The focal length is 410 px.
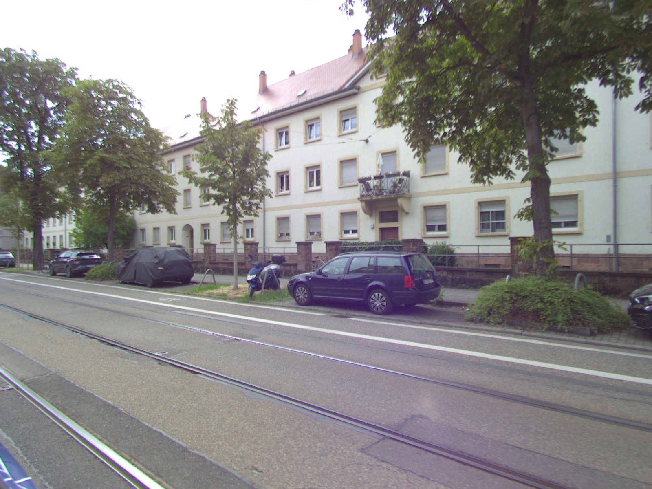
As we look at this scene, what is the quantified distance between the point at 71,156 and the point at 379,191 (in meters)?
17.0

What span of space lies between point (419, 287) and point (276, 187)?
64.1 feet

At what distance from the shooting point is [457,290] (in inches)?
526

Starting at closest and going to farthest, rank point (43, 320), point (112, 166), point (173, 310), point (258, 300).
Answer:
point (43, 320) → point (173, 310) → point (258, 300) → point (112, 166)

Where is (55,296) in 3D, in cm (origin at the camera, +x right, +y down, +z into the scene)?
(-946, 176, 1389)

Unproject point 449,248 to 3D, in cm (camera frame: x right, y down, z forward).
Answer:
(514, 16, 1716)

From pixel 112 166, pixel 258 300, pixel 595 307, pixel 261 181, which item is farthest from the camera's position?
pixel 112 166

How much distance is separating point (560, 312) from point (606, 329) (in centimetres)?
75

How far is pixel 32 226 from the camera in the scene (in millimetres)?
27884

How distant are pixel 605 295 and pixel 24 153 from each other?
33.6 metres

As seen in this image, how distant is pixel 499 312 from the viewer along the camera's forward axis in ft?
27.2

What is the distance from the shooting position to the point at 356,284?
10133mm

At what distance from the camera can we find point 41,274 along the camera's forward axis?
87.1 feet

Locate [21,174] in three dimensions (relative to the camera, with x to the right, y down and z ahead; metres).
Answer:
(-22.04, -4.92, 28.71)

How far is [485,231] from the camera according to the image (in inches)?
749

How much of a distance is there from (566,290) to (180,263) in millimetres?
14264

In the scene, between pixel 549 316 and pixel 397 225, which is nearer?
pixel 549 316

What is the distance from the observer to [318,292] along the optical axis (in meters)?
10.9

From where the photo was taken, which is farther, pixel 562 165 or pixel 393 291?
pixel 562 165

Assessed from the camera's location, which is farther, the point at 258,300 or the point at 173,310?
the point at 258,300

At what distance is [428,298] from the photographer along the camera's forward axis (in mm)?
9468

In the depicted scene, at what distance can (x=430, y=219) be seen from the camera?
20.7 metres

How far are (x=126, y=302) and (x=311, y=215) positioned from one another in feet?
48.7
